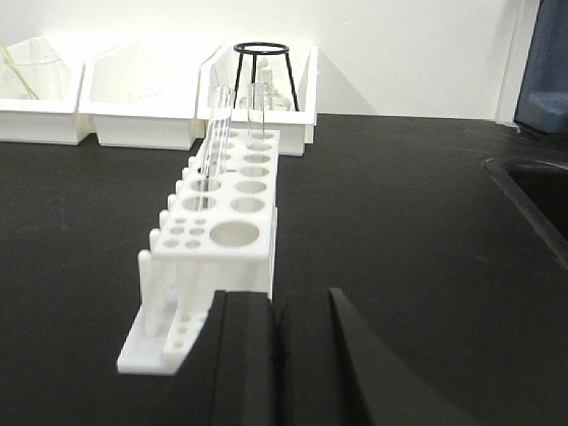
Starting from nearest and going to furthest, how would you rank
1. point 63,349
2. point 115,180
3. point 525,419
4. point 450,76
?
1. point 525,419
2. point 63,349
3. point 115,180
4. point 450,76

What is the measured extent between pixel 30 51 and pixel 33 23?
79 mm

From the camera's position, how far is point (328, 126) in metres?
0.805

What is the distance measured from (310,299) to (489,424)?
260 mm

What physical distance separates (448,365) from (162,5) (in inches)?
27.63

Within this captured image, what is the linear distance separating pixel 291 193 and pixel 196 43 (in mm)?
386

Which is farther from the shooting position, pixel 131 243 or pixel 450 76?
pixel 450 76

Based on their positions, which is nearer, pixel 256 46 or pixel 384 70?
pixel 256 46

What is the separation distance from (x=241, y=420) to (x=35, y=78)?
76.5 cm

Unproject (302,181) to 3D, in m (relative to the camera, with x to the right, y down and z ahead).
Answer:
(0.023, -0.039, 0.615)

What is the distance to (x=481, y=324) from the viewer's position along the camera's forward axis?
0.392 meters

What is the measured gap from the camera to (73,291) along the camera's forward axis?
0.409 meters

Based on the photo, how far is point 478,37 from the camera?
2.625 feet

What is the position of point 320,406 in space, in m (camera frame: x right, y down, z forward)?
(0.006, 0.030, 0.080)

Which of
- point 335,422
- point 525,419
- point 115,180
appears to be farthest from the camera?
point 115,180

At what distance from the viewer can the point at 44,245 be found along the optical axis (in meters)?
0.468

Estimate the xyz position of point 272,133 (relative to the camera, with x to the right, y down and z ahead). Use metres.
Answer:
(-0.011, -0.076, 0.475)

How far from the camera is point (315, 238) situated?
19.55 inches

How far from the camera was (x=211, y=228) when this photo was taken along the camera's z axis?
1.036ft

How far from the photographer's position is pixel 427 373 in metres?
0.346

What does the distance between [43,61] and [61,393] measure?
568 millimetres

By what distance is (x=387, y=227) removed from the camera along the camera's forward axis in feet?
1.713

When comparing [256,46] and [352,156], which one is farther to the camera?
[256,46]
